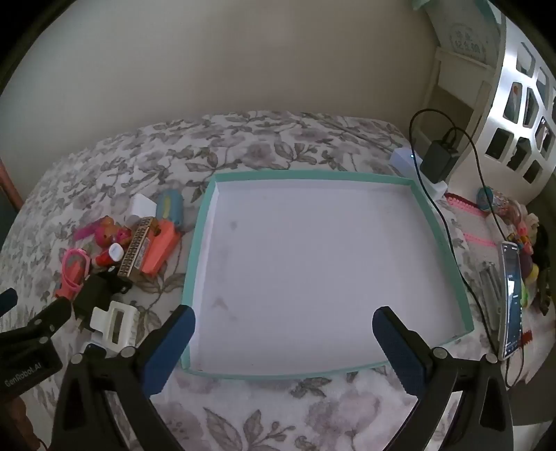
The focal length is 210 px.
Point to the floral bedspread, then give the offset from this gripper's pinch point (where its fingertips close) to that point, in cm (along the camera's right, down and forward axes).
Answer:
(278,409), offset (-0.4, 10.7, 1.7)

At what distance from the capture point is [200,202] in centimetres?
27.5

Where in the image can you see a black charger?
(439, 160)

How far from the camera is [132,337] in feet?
0.560

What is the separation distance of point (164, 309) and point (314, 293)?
158 millimetres

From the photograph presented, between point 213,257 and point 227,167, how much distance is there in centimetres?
16.1

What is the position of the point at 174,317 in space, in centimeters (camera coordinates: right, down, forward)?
(-4.8, 3.3, 8.4)

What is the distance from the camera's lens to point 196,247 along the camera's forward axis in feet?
0.678

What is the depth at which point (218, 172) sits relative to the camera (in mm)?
308

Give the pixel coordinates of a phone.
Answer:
(511, 298)

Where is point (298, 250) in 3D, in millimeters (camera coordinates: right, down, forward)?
(18, 7, 232)

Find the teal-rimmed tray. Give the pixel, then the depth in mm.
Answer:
(438, 229), 225 mm

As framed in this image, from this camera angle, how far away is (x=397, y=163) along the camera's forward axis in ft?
1.073

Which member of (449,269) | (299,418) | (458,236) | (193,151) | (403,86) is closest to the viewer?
(299,418)

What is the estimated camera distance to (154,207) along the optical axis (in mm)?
250

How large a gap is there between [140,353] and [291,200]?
244 millimetres

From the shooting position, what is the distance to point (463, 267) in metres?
0.223

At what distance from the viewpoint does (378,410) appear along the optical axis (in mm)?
140

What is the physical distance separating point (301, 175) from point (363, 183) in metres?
0.090

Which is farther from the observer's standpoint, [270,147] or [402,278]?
[270,147]

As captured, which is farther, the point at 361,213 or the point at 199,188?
the point at 199,188
